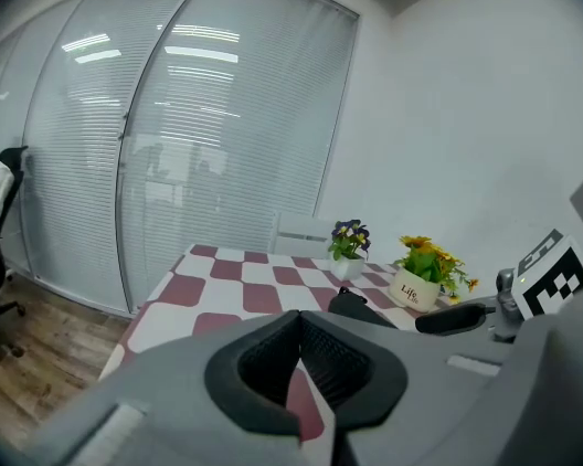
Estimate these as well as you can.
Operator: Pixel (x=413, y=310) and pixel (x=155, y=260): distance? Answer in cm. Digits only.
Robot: 111.3
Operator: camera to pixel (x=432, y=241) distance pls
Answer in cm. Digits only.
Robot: 52.4
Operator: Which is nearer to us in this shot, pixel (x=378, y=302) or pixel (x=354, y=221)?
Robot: pixel (x=378, y=302)
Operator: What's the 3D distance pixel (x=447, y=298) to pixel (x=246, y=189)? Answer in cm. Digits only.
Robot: 93.3
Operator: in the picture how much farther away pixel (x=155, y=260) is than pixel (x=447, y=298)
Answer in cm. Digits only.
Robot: 37.5
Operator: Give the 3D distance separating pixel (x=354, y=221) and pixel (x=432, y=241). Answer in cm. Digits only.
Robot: 40.7
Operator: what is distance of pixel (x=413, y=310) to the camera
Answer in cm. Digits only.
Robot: 31.1
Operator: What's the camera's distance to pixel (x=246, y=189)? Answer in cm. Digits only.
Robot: 80.4
